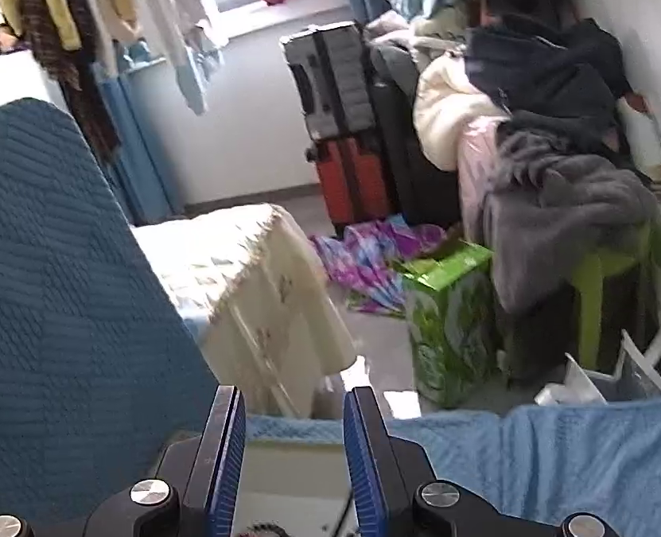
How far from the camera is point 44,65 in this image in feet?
4.305

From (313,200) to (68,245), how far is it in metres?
2.128

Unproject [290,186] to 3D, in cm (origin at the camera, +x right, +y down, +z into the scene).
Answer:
(-21.4, -44.6, 263.7)

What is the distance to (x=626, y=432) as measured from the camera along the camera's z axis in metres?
0.481

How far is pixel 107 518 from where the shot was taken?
0.065 m

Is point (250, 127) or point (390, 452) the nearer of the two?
point (390, 452)

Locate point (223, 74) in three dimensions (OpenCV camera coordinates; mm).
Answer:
(-528, -992, 2313)

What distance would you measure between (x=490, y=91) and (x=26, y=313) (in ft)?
3.527

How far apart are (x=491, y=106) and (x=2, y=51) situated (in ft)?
7.473

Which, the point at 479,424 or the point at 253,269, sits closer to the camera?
the point at 479,424

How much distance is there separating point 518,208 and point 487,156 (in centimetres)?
30.5

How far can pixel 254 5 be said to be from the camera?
2.014 m

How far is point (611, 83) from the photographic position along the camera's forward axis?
99.6 centimetres

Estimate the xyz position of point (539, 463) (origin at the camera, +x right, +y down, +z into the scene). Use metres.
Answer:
(0.237, 0.214, 0.479)

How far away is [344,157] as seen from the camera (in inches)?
70.44

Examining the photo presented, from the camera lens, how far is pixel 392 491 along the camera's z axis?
0.273ft

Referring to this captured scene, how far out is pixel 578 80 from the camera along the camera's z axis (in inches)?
35.00

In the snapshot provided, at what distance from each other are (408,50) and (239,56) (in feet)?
3.443

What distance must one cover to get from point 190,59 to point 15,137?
150.6cm

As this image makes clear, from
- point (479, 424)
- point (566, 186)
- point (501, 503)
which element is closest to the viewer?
point (501, 503)

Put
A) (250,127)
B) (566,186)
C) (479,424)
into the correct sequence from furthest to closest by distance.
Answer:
(250,127) > (566,186) > (479,424)

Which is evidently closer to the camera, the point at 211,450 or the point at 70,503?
the point at 211,450

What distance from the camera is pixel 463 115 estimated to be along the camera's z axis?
3.876ft
